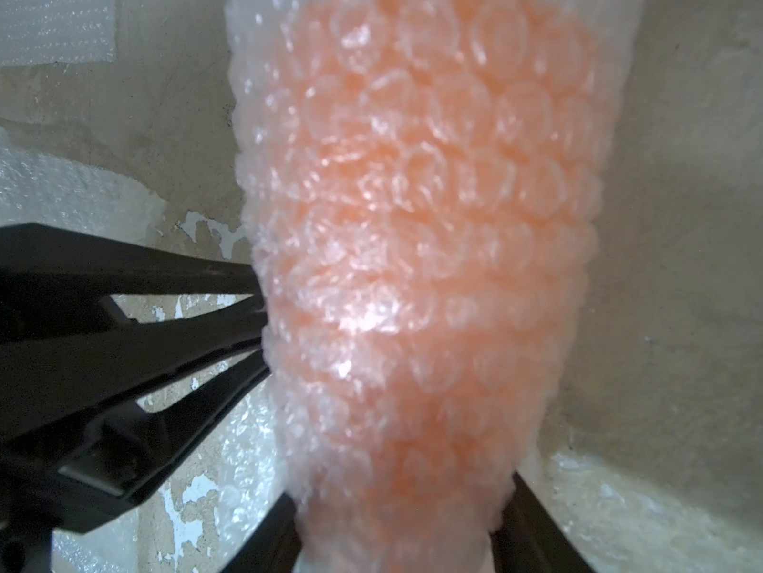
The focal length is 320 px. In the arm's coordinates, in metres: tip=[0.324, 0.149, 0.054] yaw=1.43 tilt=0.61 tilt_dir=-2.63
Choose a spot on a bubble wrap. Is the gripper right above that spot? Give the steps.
Bubble wrap: pixel (53, 34)
Going straight down, the gripper lands at: (448, 415)
Gap right in the image ≈ -0.314 m
Gap up in the image ≈ 0.231 m
Image right, in the arm's axes = (cos(yaw), sin(yaw)) = (cos(1.43), sin(1.43)) = (0.140, 0.990)
Image up, in the arm's axes = (-sin(yaw), cos(yaw)) = (-0.990, 0.140)
Move = gap right × image right + gap up × image up = -0.314 × (0.140, 0.990) + 0.231 × (-0.990, 0.140) = (-0.273, -0.279) m
Goal = tip + move = (0.324, 0.149) + (-0.273, -0.279) = (0.051, -0.130) m
Length of the move = √((-0.273)² + (-0.279)²) = 0.390 m
Lined up (within 0.02 m)? 0.390 ≥ 0.02, so no
